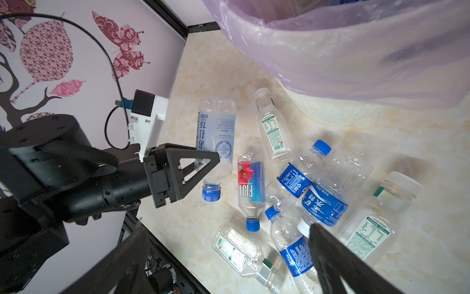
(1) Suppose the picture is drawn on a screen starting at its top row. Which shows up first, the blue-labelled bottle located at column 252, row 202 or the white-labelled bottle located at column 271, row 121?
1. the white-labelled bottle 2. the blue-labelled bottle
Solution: 1. the white-labelled bottle
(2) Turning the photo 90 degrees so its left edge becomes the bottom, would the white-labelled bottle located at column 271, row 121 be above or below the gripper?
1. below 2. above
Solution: 2. above
